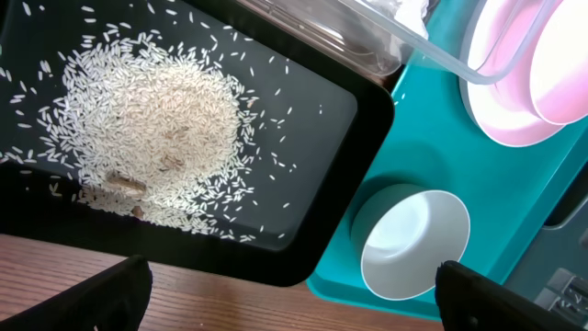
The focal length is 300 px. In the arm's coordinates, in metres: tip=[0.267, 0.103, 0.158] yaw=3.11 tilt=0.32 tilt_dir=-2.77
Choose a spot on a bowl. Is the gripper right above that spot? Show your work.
Bowl: pixel (411, 222)
Spot straight below the gripper: (235, 143)
Error right in the image ≈ 0.184 m
Error up in the image ≈ -0.100 m
Image right, in the arm's axes = (cos(yaw), sin(yaw)) = (cos(3.11), sin(3.11)) = (-1.000, 0.032)
Image up, in the arm's axes = (-sin(yaw), cos(yaw)) = (-0.032, -1.000)
Move = error right · image right + error up · image up = 0.184 · (-1.000, 0.032) + (-0.100) · (-0.032, -1.000) = (-0.181, 0.106) m
Target = tip + move = (0.267, 0.103) + (-0.181, 0.106) = (0.086, 0.209) m
Length of the move = √((-0.181)² + 0.106²) = 0.210 m
Lined up (within 0.02 m)? 0.210 ≥ 0.02, so no
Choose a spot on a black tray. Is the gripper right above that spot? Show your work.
Black tray: pixel (335, 137)
Spot straight below the gripper: (235, 143)
Error right in the image ≈ 0.090 m
Error up in the image ≈ 0.000 m
Image right, in the arm's axes = (cos(yaw), sin(yaw)) = (cos(3.11), sin(3.11)) = (-1.000, 0.032)
Image up, in the arm's axes = (-sin(yaw), cos(yaw)) = (-0.032, -1.000)
Move = error right · image right + error up · image up = 0.090 · (-1.000, 0.032) + 0.000 · (-0.032, -1.000) = (-0.090, 0.003) m
Target = tip + move = (0.267, 0.103) + (-0.090, 0.003) = (0.177, 0.106) m
Length of the move = √((-0.090)² + 0.003²) = 0.090 m
Lined up (within 0.02 m)? 0.090 ≥ 0.02, so no
